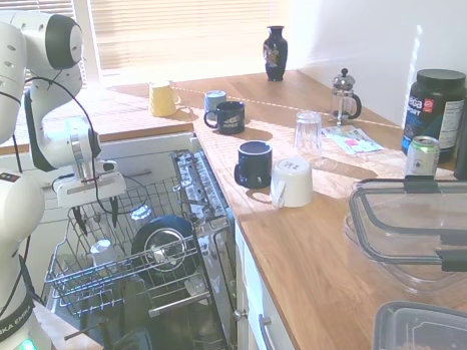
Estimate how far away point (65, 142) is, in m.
1.03
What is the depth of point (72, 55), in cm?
73.1
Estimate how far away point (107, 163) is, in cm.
116.7
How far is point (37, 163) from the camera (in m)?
1.02
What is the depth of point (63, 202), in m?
1.14
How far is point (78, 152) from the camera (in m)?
1.04
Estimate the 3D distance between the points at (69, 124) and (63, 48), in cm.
44.5
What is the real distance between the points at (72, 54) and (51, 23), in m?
0.06
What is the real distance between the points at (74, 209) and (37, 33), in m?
0.61
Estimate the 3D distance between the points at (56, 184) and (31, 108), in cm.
30.4
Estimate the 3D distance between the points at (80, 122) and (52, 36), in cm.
44.2
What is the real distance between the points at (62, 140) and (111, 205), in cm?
27.0
